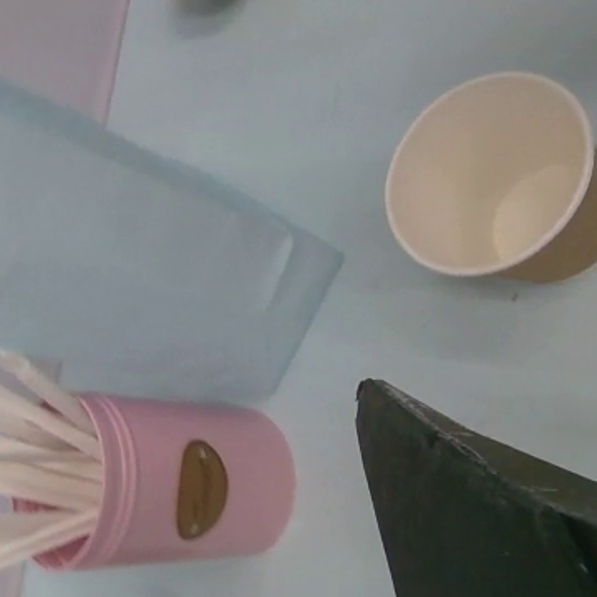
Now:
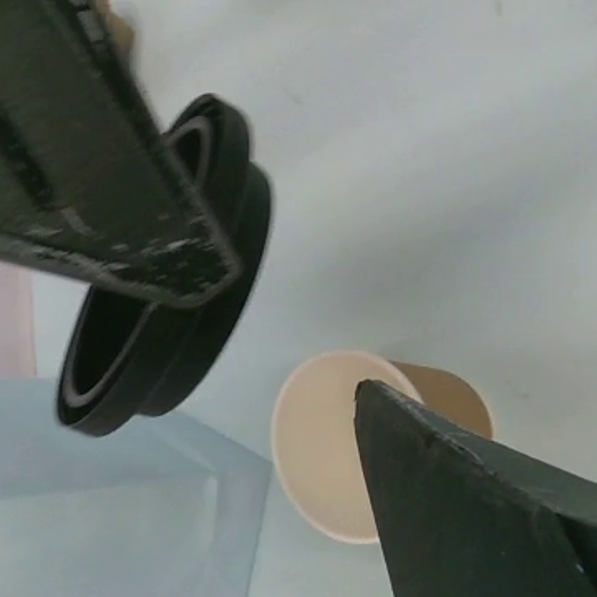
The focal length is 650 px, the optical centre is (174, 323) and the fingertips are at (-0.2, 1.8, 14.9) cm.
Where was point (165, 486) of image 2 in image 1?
[247, 222]
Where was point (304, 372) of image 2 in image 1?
[439, 106]
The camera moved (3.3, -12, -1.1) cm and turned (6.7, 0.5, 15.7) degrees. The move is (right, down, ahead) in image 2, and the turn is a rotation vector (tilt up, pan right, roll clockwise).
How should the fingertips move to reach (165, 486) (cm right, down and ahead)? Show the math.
Match in image 1: (247, 222)
Lens distortion: small
With the camera's turn undone = (247, 222) rotated by (-6.7, -0.5, -15.7) degrees = (221, 283)
Parallax in y = 283 − 486 = -203 px
Pixels from centre = 283 − 323 = -40 px
Depth = (focal length × move down − pixels from centre × move ahead) / parallax = (650 × (-12) − (-40) × (-1.1)) / (-203) = (-7800 − 44) / (-203) = -7844 / (-203) = 38.6 cm
Right of the camera = (x − centre x) × depth / focal length = (165 − 174) × 38.6 / 650 = -0.5 cm
Down from the camera = (y − centre y) × depth / focal length = (486 − 323) × 38.6 / 650 = 9.7 cm
From the fingertips = (right, down, depth) − fingertips = (-0.5, 9.7, 38.6) − (-0.2, 1.8, 14.9) = (-0.3, 7.9, 23.7) cm
Is that point where the fingertips would close? no
